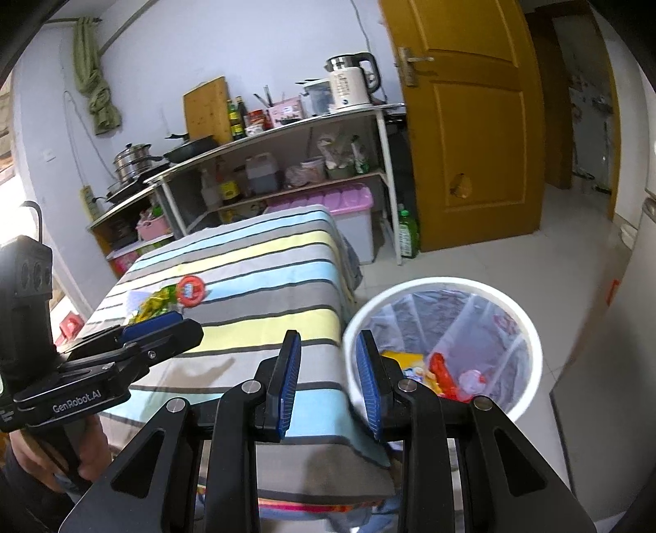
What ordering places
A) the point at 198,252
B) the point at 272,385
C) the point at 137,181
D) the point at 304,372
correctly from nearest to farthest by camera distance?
the point at 272,385
the point at 304,372
the point at 198,252
the point at 137,181

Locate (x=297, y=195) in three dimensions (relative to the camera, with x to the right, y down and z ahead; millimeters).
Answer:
(-153, -426, 1294)

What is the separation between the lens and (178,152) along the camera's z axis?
98.1cm

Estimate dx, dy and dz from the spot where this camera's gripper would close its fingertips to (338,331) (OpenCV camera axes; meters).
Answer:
(0.012, 0.023, 0.141)

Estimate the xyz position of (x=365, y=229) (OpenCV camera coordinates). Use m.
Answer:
(0.173, -0.207, 1.106)

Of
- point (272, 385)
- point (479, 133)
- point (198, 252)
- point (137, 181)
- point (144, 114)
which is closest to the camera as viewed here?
point (272, 385)

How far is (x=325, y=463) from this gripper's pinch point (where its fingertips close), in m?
0.102

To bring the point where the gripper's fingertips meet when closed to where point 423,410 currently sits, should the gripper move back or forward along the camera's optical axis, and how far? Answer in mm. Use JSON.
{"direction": "back", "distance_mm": 65}

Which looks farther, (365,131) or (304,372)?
(365,131)

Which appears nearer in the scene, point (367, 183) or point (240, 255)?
point (240, 255)

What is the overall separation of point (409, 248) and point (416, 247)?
1.86 inches

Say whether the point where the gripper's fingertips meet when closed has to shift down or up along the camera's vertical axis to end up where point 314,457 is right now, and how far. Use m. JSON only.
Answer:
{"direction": "down", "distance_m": 0.098}

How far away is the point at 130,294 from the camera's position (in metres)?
0.328

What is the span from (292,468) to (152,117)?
1890mm

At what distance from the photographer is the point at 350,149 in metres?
1.138

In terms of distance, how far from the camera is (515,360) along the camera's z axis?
0.241 metres

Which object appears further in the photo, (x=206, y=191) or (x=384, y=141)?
(x=206, y=191)

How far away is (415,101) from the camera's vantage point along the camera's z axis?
799 millimetres

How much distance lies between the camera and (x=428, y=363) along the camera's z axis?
38.4 cm

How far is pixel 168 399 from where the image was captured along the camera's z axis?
0.212m

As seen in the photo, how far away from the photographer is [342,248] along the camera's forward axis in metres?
0.578

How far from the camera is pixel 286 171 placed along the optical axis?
1.246 m

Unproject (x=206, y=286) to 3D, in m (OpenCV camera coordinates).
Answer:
(-0.198, 0.018, 0.386)

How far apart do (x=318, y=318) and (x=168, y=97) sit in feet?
5.632

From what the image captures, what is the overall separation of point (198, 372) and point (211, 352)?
3.0cm

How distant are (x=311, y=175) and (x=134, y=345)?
48.38 inches

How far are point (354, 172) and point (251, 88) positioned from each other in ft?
2.525
